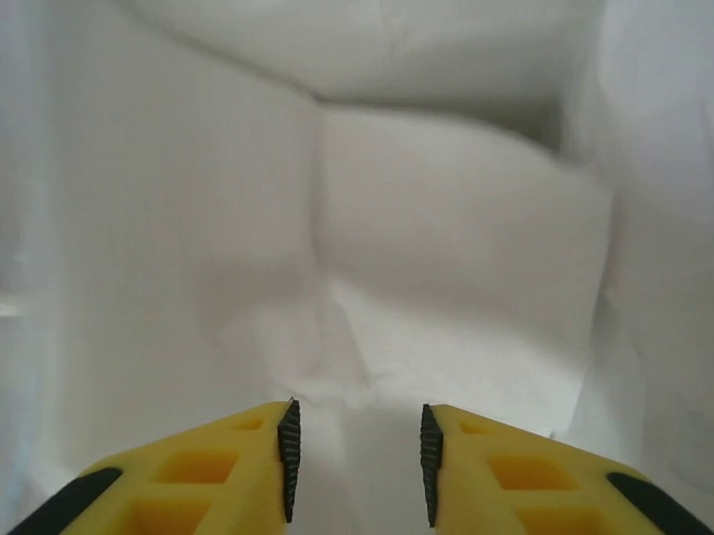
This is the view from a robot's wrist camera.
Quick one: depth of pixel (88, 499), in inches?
Roughly 2in.
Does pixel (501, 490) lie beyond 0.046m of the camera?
Yep.
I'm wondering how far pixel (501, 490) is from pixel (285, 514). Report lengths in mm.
Roughly 42mm.
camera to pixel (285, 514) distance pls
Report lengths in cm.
Roughly 8cm.
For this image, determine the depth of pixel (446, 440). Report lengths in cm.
Roughly 7cm.
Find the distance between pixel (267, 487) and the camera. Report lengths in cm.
Roughly 7cm.
